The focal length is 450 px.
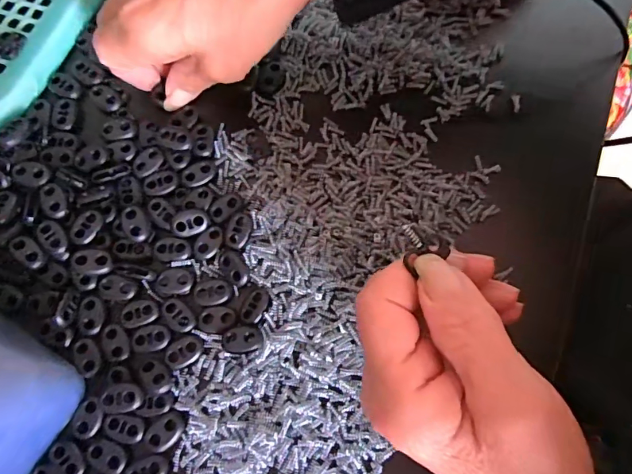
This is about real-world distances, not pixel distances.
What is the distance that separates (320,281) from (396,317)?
9.4 cm

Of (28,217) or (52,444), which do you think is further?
(28,217)

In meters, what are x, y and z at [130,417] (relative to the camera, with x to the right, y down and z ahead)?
(-0.096, 0.093, 0.231)

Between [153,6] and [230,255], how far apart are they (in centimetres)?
12.8

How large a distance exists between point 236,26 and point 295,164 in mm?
86

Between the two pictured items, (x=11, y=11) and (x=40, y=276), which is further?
(x=11, y=11)

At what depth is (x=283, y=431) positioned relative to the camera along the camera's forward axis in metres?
0.231

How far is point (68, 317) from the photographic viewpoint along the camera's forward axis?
9.40 inches

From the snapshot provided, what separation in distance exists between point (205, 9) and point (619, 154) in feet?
2.084

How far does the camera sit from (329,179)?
0.267 m

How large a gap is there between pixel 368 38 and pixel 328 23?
2.8 centimetres

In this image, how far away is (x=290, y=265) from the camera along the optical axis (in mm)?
252

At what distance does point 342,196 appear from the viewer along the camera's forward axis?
264 millimetres

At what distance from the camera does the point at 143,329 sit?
243 mm

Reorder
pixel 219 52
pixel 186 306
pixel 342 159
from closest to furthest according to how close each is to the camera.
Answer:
pixel 219 52 < pixel 186 306 < pixel 342 159

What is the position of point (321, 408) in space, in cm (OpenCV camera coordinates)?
(0.3, 9.1, 23.5)

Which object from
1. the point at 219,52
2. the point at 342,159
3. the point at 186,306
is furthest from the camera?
the point at 342,159

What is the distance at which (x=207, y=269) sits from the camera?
25.6cm

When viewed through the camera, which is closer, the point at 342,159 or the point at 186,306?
the point at 186,306

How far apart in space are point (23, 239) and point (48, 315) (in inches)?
1.75

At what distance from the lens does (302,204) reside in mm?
257

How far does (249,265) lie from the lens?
0.830ft

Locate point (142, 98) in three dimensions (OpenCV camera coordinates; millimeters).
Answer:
(-111, -89, 285)
